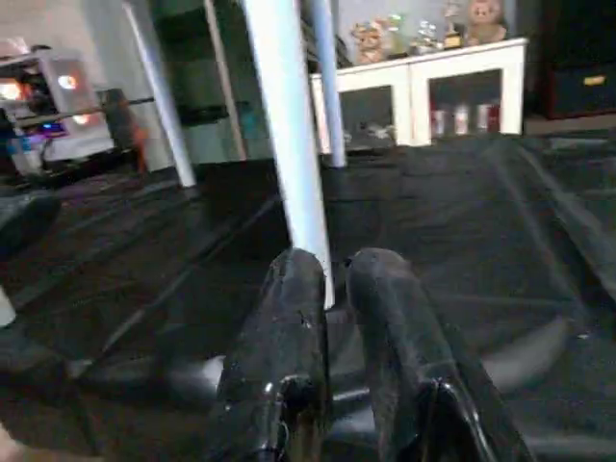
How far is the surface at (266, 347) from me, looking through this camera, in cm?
about 7.6 cm
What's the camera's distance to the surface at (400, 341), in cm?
about 8.1 cm
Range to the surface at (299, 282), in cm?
about 9.7 cm
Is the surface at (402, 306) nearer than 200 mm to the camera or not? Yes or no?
yes
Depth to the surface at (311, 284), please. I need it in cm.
about 9.8 cm
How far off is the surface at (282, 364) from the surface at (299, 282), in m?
about 0.028 m
